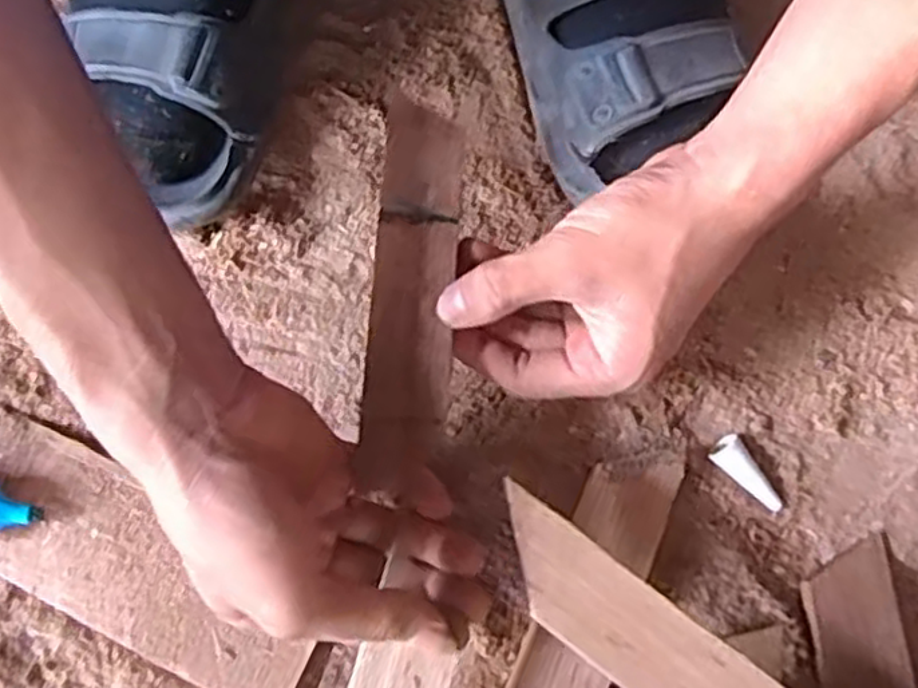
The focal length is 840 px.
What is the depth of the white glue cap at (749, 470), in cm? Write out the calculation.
Opposite edges: (714, 444), (783, 504)
Real size: about 4.1 cm
Size in pixels = sqrt((783 - 714)^2 + (504 - 444)^2) = 91 px
Depth = focal length * real size / size in pixels = 840 * 4.1 / 91 = 37.8 cm
